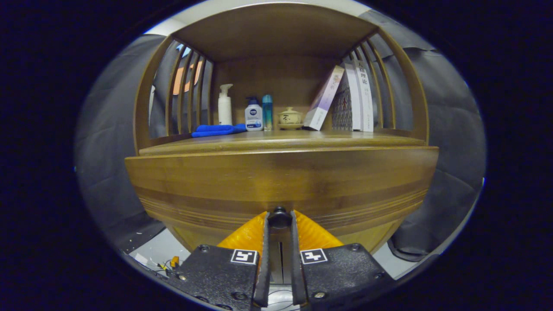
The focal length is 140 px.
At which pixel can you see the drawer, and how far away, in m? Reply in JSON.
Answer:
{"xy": [280, 186], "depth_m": 0.155}

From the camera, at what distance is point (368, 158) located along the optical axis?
146 mm

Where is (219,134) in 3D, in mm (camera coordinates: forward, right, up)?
(356, -167, 84)

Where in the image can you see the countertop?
[280, 139]

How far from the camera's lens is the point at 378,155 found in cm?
14.4

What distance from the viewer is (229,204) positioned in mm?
160

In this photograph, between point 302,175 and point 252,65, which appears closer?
point 302,175

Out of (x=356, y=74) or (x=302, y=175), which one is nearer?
(x=302, y=175)

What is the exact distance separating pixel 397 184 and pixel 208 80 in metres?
0.668

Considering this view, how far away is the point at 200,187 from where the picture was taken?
155 mm

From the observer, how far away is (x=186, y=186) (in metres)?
0.155

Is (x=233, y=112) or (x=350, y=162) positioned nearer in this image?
(x=350, y=162)

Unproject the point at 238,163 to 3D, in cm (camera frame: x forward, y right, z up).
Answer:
(14.7, -4.5, -0.2)

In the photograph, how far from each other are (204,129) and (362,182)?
16.18 inches

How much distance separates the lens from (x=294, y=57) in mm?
414

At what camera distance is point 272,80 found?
451 millimetres

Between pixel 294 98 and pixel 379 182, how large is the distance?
443 mm

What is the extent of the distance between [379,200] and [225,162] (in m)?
0.214

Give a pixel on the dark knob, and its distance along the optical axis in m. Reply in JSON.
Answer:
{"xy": [280, 214], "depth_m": 0.137}

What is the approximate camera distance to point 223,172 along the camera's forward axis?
149 mm
